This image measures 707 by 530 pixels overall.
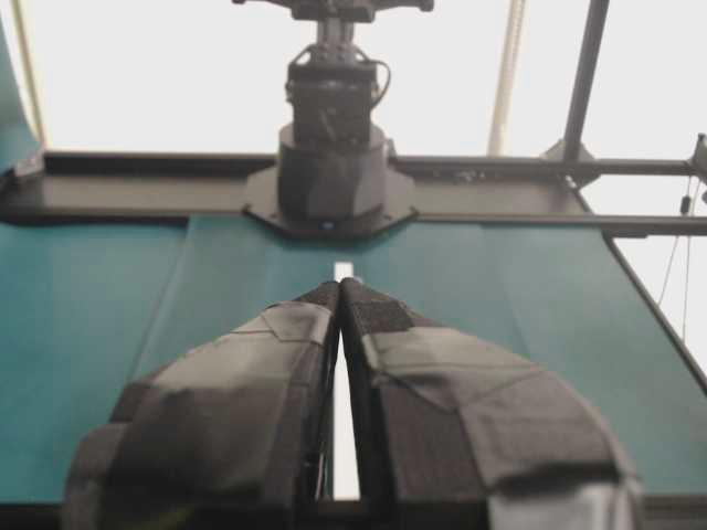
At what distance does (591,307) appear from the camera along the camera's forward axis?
62.2 cm

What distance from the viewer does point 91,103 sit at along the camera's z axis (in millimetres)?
1219

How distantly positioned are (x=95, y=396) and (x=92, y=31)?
840mm

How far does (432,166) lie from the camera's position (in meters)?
0.898

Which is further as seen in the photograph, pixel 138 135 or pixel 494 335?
pixel 138 135

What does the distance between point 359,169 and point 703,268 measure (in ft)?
1.195

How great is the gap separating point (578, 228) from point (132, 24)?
79.5cm

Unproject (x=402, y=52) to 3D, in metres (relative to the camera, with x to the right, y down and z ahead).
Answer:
(0.106, -0.358, 1.205)

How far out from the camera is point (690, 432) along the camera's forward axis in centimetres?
48.2

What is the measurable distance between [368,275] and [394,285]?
2.9 centimetres

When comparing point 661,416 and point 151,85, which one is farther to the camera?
point 151,85

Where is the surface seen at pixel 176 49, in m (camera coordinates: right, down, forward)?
(-0.273, -0.352, 1.166)

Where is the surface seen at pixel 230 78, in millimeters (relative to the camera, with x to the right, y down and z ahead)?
(-187, -308, 1191)

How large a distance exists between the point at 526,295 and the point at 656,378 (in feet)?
0.454

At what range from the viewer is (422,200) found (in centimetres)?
82.1

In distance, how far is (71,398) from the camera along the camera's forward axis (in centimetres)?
50.7

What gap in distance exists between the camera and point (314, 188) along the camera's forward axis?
2.426ft

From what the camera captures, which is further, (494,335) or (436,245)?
(436,245)

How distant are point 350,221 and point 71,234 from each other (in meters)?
0.292

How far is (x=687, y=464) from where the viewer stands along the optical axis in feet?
1.494

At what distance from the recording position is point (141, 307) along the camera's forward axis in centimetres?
61.2

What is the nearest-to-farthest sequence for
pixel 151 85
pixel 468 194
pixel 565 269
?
pixel 565 269 → pixel 468 194 → pixel 151 85

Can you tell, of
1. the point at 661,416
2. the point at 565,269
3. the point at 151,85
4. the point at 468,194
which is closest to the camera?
the point at 661,416
